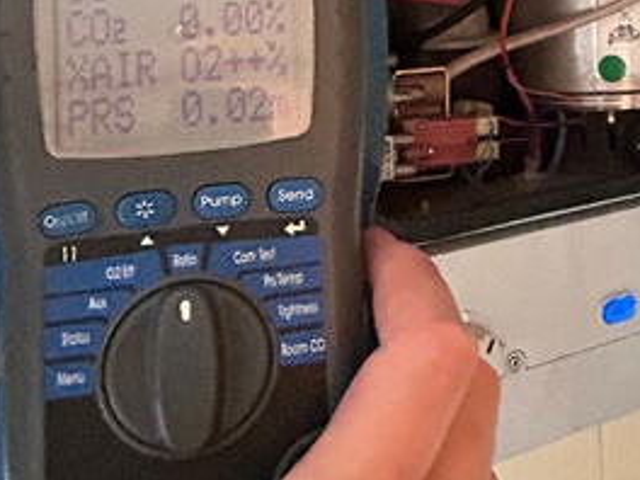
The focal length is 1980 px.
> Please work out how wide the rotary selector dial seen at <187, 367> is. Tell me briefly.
I'd say 4.1 cm.
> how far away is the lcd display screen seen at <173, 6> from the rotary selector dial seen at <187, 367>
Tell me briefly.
They're about 7.9 cm apart.
